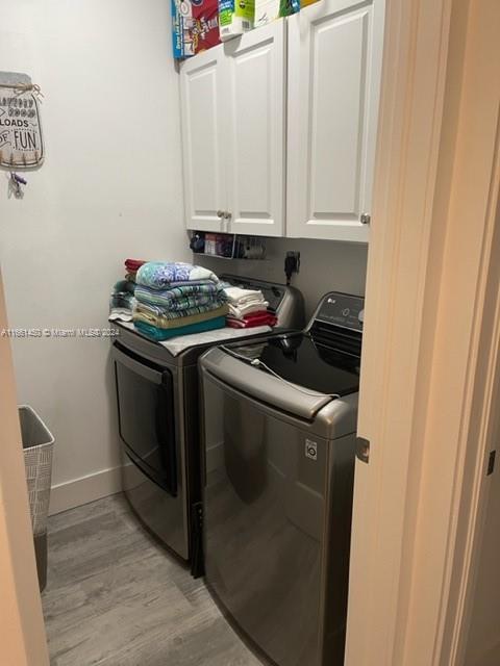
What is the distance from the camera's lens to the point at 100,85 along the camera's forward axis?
217 cm

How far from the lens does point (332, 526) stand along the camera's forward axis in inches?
52.3

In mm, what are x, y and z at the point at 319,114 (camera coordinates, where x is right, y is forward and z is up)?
(236, 1689, 744)

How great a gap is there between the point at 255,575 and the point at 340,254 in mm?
1292

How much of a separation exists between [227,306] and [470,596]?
136cm

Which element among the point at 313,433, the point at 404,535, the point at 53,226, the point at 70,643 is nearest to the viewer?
the point at 404,535

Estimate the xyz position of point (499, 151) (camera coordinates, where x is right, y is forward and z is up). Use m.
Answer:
(0.42, 0.84, 0.31)

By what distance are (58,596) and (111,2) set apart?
8.10 ft

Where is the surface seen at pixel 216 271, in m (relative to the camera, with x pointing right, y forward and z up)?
(-0.18, 2.70, 0.34)

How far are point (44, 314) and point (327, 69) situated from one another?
5.04 ft

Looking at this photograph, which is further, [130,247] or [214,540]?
[130,247]

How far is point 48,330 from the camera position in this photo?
2.22m

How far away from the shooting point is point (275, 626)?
62.3 inches

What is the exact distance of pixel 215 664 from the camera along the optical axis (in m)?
1.66

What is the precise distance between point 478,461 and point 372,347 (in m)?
0.31

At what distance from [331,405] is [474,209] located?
24.5 inches

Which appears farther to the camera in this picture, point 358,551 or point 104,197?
point 104,197

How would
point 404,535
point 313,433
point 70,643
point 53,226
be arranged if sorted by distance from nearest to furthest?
point 404,535 < point 313,433 < point 70,643 < point 53,226

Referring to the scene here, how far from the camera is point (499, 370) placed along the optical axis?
3.24ft

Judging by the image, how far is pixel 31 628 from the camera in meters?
0.75

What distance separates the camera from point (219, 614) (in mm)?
1864

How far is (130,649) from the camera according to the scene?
1717 mm
